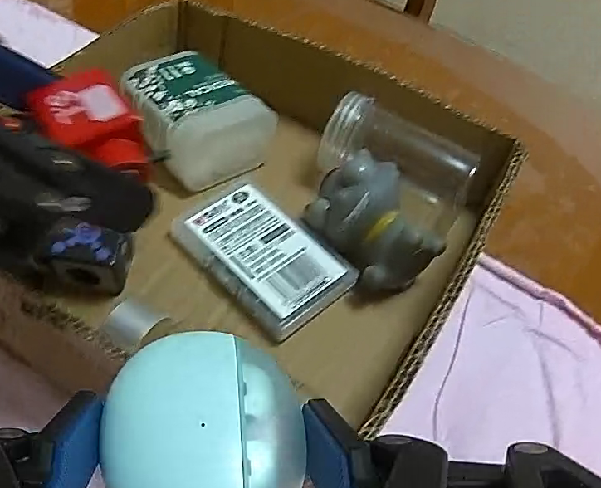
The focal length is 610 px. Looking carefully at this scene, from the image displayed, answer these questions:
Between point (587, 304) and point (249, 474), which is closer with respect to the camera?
point (249, 474)

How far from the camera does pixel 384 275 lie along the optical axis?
0.987ft

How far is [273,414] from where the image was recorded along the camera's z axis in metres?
0.13

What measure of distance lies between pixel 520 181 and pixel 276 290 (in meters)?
0.24

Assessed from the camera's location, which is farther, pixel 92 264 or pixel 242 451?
pixel 92 264

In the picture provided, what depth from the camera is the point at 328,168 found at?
364mm

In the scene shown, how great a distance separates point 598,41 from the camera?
5.936ft

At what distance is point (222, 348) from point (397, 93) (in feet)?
0.88

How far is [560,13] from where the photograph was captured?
1830 millimetres

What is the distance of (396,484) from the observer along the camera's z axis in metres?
0.09

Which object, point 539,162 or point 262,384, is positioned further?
point 539,162

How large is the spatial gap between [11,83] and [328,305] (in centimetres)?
18.4

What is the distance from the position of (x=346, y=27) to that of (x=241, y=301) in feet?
1.11

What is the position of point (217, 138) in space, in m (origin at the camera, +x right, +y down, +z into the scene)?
(-0.045, -0.058, 0.335)

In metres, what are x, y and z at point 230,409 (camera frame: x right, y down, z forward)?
(-0.014, 0.035, 0.126)

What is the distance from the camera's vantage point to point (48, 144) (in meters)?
0.13

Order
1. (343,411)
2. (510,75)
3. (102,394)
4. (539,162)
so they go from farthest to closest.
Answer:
1. (510,75)
2. (539,162)
3. (343,411)
4. (102,394)

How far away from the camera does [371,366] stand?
11.47 inches

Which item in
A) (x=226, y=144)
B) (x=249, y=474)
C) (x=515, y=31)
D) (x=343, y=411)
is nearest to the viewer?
(x=249, y=474)

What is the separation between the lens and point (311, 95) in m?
0.40

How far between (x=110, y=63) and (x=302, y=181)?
0.465 ft

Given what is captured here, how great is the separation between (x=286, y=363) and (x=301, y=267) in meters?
0.05

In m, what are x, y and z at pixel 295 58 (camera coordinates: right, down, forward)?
(-0.001, -0.119, 0.387)
